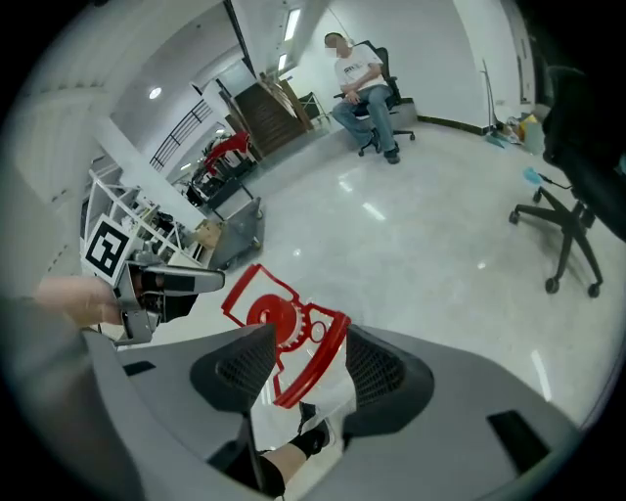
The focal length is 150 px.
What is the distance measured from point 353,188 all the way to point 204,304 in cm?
177.7

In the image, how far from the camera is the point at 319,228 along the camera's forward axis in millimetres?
1069

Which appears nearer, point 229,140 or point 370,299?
point 370,299

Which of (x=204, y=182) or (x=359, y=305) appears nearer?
(x=359, y=305)

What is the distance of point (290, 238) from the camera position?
3.853 ft

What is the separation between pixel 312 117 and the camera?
276.1cm

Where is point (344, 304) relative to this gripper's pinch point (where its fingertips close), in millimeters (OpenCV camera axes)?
(165, 182, 554)

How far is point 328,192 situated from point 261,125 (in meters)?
3.92

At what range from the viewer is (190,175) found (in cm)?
666.2

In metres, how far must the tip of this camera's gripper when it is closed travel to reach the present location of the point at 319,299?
0.66

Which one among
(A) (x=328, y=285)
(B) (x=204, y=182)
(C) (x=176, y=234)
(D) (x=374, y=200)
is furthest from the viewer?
(B) (x=204, y=182)

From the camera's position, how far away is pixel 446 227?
0.58 metres

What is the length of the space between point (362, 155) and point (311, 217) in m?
1.02

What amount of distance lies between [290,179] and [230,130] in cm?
227.9

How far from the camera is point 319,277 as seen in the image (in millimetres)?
824

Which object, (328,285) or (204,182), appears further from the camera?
(204,182)

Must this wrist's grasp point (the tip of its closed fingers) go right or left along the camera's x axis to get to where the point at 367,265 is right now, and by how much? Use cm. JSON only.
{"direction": "right", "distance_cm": 29.0}

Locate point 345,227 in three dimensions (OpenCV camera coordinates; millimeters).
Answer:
(228, -175, 941)

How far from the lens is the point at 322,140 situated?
5.279 feet

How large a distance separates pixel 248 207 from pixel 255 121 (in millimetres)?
3936

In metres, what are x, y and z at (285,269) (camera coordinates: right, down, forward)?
(-0.175, 0.104, 0.996)

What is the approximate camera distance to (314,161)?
179.3cm

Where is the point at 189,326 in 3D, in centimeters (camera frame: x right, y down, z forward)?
(-128.2, 76.0, 121.1)

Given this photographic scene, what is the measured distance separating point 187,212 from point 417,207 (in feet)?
8.67

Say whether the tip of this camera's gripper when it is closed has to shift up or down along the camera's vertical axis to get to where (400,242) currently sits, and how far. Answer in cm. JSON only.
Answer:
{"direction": "up", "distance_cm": 11.5}

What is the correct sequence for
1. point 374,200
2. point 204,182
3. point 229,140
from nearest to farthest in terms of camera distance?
point 374,200
point 229,140
point 204,182

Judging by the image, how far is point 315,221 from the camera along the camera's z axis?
1139 millimetres
